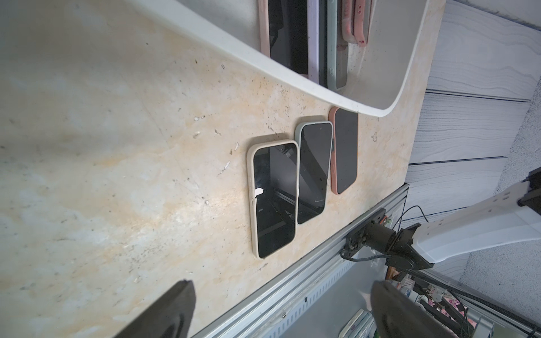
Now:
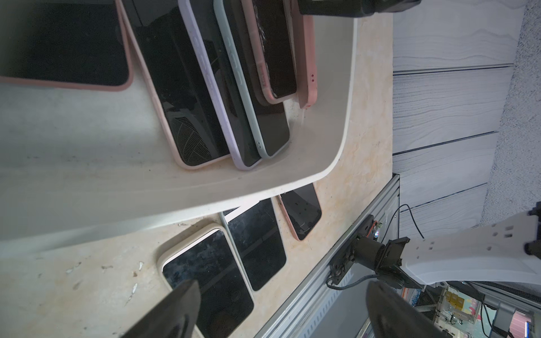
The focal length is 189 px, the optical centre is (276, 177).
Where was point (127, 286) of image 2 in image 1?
[223, 159]
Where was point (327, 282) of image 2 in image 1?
[341, 253]
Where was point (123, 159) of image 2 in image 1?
[258, 43]
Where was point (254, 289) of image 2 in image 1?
[298, 221]
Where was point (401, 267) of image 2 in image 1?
[412, 245]
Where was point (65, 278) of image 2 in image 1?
[192, 123]
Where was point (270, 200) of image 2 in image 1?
[328, 145]
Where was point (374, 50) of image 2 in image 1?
[419, 59]
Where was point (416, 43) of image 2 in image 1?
[451, 67]
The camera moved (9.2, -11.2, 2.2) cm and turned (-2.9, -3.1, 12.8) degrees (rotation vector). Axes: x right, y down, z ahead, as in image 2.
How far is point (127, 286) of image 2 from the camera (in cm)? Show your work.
Match in image 1: (223, 159)
Lens distortion: small, but non-square pixels can throw off triangulation
Estimated depth ≈ 17.7 cm
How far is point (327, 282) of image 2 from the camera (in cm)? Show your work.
Match in image 1: (341, 253)
Lens distortion: small, but non-square pixels can throw off triangulation
Estimated depth ≈ 41.3 cm
